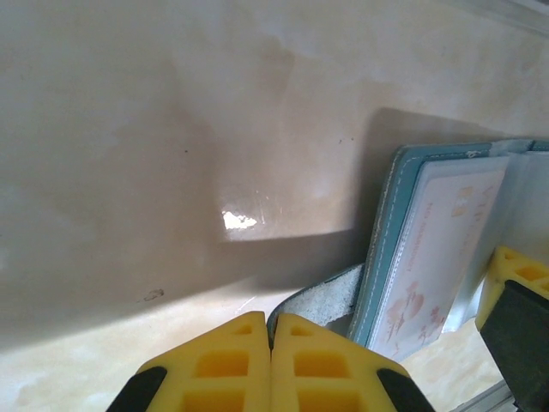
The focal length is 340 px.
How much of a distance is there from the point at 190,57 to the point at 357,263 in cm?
9.5

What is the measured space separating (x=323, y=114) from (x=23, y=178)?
0.253ft

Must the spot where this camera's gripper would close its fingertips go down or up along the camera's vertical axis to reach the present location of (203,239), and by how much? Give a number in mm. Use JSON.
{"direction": "up", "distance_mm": 25}

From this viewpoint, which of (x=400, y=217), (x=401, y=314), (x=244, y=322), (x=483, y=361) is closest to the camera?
(x=244, y=322)

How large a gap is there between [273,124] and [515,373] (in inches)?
5.95

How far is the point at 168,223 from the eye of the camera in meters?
0.09

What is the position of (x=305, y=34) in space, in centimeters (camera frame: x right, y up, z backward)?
(1.0, 4.5, -8.7)

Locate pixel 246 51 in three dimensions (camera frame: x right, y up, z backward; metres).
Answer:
(-0.005, 0.039, -0.082)

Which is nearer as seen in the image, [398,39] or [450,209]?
[398,39]

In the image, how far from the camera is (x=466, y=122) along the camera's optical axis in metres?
0.13

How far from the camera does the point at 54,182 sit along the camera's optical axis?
7.4 cm

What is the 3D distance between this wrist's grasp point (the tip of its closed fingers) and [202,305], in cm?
2.6

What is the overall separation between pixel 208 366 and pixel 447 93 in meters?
0.12

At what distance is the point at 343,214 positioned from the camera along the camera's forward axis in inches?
4.68

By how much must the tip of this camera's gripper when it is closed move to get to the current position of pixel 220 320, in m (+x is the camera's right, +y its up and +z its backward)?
(-0.017, -0.003, -0.019)

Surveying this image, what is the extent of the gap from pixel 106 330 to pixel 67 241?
30 millimetres

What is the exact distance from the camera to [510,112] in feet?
0.46

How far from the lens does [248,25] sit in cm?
8.0

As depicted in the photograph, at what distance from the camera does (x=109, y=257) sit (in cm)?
8.7

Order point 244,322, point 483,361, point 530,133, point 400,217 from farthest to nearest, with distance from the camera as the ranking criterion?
point 483,361, point 530,133, point 400,217, point 244,322

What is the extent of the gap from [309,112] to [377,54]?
0.03 m

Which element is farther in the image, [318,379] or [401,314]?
[401,314]

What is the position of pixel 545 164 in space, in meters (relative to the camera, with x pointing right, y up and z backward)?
(0.131, 0.021, -0.158)

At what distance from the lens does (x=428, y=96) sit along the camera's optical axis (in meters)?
0.12

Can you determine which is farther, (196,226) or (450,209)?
(450,209)

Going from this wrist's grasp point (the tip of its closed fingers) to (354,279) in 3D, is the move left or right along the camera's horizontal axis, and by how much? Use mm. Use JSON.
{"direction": "right", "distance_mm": 30}

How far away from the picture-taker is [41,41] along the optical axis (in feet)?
0.21
